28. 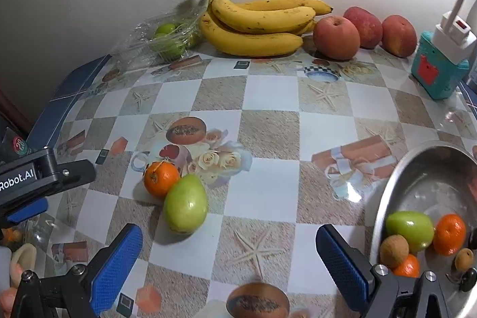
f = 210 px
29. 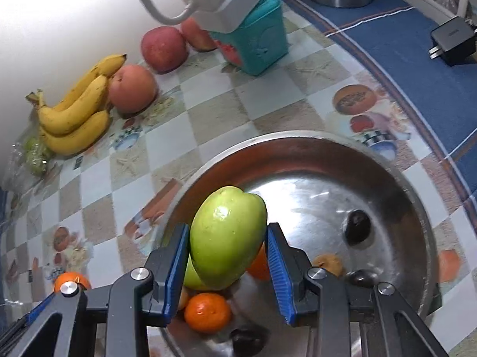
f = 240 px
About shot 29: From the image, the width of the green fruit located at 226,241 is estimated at 3.6 centimetres.
